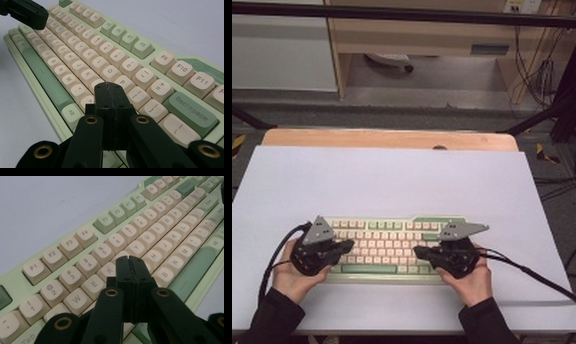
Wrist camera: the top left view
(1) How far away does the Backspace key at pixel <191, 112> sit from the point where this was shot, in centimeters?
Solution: It's 11.7 cm away.
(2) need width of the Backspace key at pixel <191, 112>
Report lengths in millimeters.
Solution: 18 mm, roughly.
